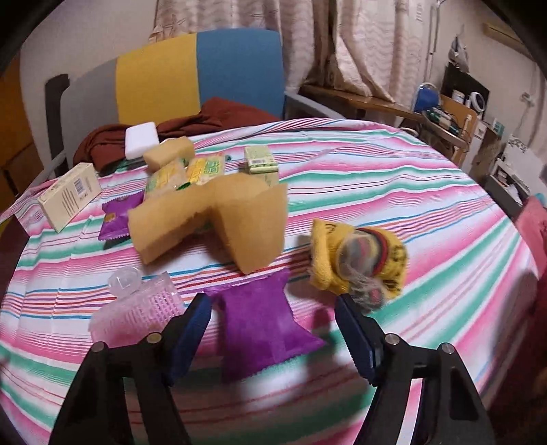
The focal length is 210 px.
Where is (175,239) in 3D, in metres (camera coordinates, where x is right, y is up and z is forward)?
(-0.067, 0.000, 0.136)

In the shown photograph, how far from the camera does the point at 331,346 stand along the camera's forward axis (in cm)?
11.5

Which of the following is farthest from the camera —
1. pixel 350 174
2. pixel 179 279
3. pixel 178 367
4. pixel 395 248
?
pixel 350 174

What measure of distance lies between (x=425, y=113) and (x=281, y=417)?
182.6 cm

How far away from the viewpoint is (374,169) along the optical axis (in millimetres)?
279

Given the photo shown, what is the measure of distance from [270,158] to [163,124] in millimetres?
254

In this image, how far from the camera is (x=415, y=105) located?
1.091 metres

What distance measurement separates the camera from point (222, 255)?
0.165 meters

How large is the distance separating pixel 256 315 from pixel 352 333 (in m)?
0.048

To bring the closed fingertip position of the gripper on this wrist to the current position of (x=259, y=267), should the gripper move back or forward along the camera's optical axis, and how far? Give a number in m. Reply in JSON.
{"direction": "forward", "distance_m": 0.025}

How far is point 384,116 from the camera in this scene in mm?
805

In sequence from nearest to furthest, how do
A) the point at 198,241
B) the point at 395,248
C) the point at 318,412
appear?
the point at 318,412, the point at 395,248, the point at 198,241

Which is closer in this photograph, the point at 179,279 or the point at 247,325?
the point at 247,325

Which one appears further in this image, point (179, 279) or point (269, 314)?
point (179, 279)

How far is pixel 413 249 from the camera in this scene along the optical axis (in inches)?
6.80

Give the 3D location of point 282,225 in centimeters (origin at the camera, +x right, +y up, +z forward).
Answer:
(0.7, 1.0, 15.3)

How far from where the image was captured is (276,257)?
16.1 cm

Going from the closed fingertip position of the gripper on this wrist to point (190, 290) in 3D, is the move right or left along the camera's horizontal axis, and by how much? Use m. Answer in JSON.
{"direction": "left", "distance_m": 0.060}

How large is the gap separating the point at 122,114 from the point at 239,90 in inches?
20.80

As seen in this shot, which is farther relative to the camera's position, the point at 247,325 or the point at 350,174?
the point at 350,174

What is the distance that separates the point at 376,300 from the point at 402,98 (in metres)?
1.581

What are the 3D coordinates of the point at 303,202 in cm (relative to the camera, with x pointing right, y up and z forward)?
(3.3, 3.9, 21.5)

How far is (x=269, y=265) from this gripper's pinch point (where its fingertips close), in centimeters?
3.4

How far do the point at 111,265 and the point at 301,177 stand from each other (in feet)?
0.748

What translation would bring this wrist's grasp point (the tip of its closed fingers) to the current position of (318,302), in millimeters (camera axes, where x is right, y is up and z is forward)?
(31, -7, 8)

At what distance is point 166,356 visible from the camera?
0.063 metres

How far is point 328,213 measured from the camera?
205 millimetres
